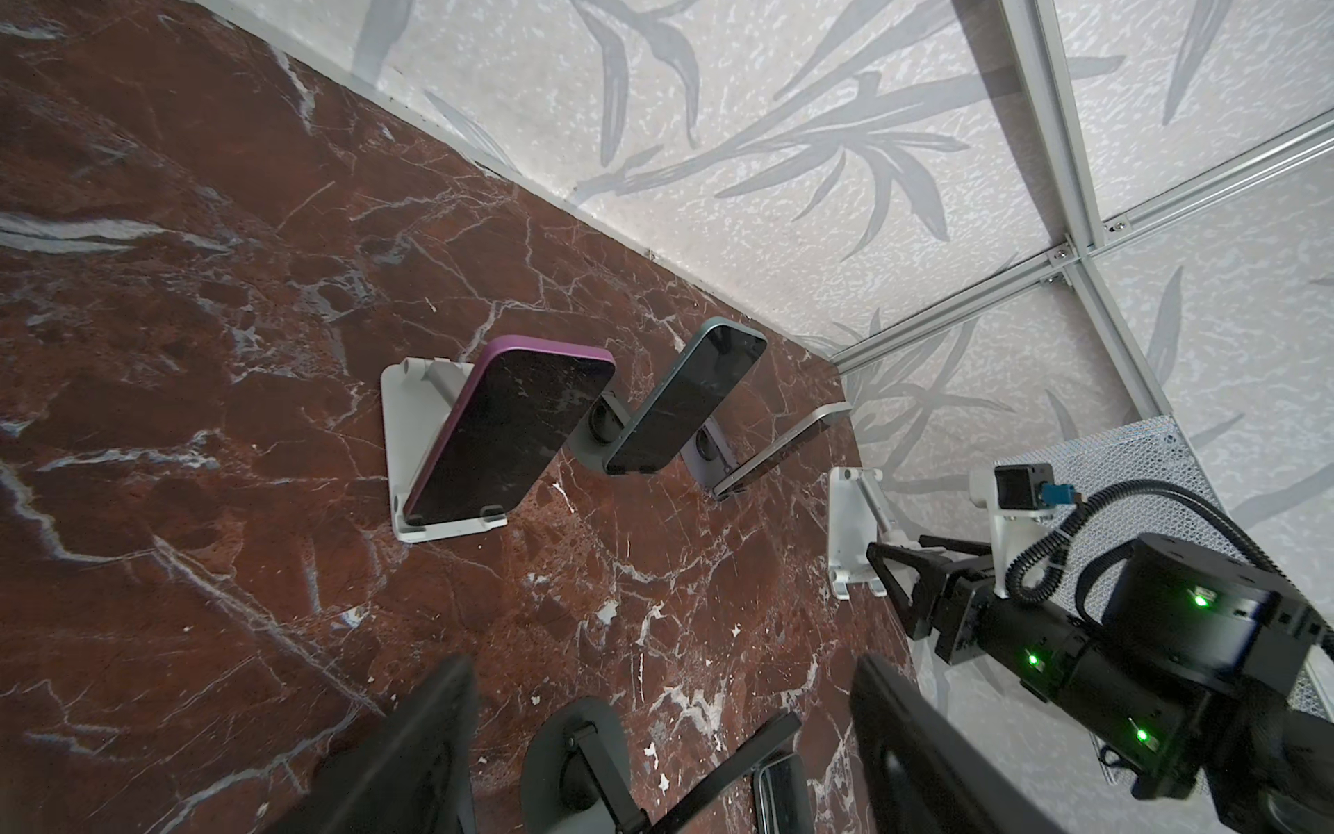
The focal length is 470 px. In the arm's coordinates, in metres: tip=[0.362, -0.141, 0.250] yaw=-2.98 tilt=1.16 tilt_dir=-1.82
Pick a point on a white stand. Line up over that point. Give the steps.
White stand: at (419, 383)
Where the gripper would land: (350, 705)
Offset right in the picture: about -0.013 m (as if seen from straight overhead; perspective puts the point's pixel right of the landing spot)
Offset up in the picture: about 0.174 m
Picture right, in the arm's axes = (cos(yaw), sin(yaw)) = (cos(-2.98), sin(-2.98)) = (-0.987, -0.161)
Picture up, in the arm's axes = (-sin(yaw), cos(yaw)) = (0.161, -0.987)
Move = offset right * picture right + offset up * picture up = -0.013 * (-0.987, -0.161) + 0.174 * (0.161, -0.987) = (0.041, -0.170) m
Target = tip + move = (0.362, -0.141) + (0.041, -0.170) = (0.403, -0.311) m
Distance to move = sqrt(0.041^2 + (-0.170)^2) = 0.175 m
Already lined up (within 0.02 m)? 0.175 >= 0.02, so no
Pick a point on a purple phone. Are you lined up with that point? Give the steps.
Purple phone: at (535, 383)
Where the gripper would land: (350, 705)
Offset right in the picture: about 0.011 m
Offset up in the picture: about 0.123 m
Picture right, in the arm's axes = (cos(yaw), sin(yaw)) = (cos(-2.98), sin(-2.98)) = (-0.987, -0.161)
Picture up, in the arm's axes = (-sin(yaw), cos(yaw)) = (0.161, -0.987)
Move = offset right * picture right + offset up * picture up = 0.011 * (-0.987, -0.161) + 0.123 * (0.161, -0.987) = (0.009, -0.123) m
Target = tip + move = (0.362, -0.141) + (0.009, -0.123) = (0.371, -0.264) m
Distance to move = sqrt(0.009^2 + (-0.123)^2) = 0.123 m
Lined up (within 0.02 m)? 0.123 >= 0.02, so no
